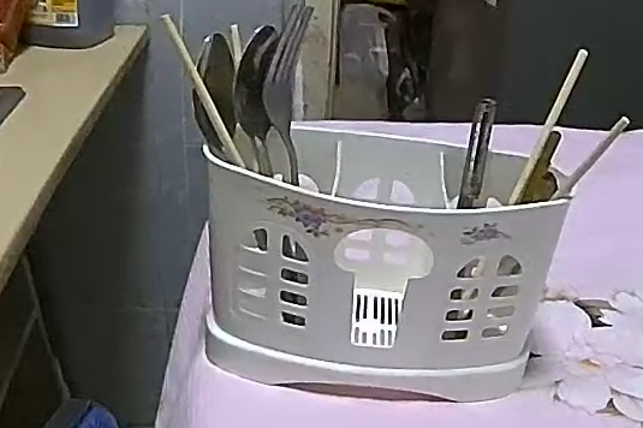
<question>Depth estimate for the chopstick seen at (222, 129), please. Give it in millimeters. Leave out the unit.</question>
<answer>353</answer>
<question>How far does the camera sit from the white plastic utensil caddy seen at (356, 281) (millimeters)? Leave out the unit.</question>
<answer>363</answer>
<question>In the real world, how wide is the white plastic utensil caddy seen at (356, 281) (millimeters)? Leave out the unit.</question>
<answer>176</answer>
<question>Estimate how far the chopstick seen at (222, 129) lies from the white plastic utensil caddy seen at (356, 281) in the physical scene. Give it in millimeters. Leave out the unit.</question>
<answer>100</answer>
